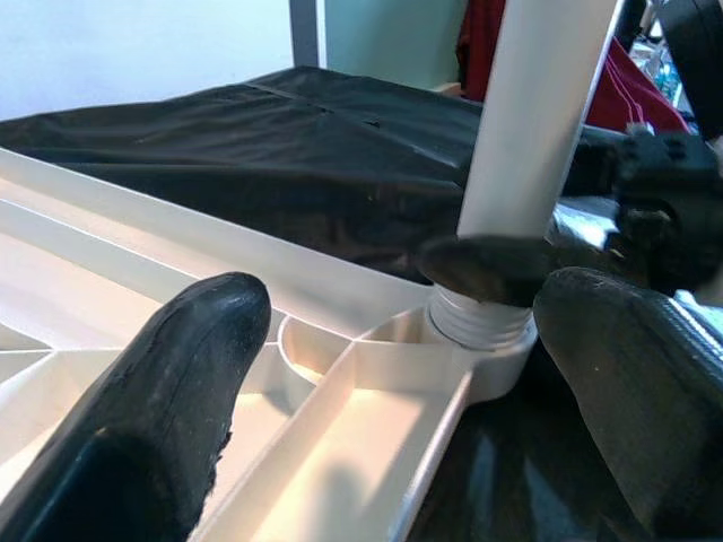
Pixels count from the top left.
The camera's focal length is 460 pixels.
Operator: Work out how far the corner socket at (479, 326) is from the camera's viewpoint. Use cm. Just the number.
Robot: 18.8
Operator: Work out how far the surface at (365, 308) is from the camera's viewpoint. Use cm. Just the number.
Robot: 22.7
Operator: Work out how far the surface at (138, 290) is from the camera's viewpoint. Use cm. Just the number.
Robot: 24.2
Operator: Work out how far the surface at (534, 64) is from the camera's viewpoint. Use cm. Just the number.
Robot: 14.5
